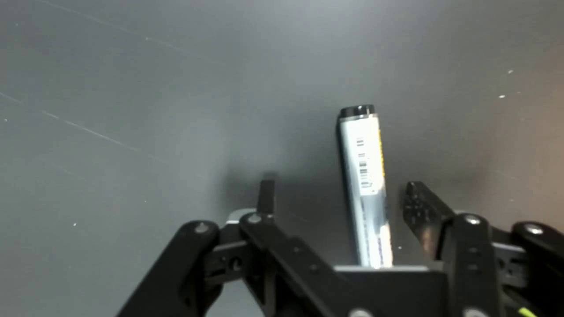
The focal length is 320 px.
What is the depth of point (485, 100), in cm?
16.9
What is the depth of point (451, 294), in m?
0.077
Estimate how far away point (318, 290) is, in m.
0.077
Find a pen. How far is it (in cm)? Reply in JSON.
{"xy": [366, 185], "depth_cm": 16.0}
